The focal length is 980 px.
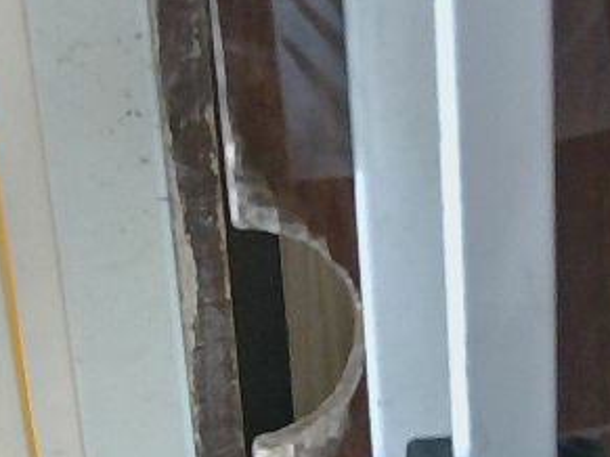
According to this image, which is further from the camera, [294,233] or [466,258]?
[294,233]

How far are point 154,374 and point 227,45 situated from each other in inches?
3.34

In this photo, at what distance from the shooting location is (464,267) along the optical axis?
130 millimetres

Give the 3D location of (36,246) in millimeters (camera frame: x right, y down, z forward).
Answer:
(-64, 4, 247)

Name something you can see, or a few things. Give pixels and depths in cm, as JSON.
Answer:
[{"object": "white handle", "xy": [483, 162], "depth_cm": 12.7}]

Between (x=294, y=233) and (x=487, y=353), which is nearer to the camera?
(x=487, y=353)

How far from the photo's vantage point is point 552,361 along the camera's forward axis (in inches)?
5.27

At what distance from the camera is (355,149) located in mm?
157

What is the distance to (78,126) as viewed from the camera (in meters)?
0.241

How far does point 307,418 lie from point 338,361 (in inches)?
0.67

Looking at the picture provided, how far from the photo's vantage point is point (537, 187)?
12.8 centimetres

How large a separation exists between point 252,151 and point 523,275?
117mm

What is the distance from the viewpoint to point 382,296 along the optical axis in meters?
0.159

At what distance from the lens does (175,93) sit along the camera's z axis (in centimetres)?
23.5

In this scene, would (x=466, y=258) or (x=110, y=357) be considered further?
(x=110, y=357)

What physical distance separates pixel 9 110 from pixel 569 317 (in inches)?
5.84

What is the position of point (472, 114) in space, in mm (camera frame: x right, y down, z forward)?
(22, -15, 126)

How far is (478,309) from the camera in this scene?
13.1 centimetres
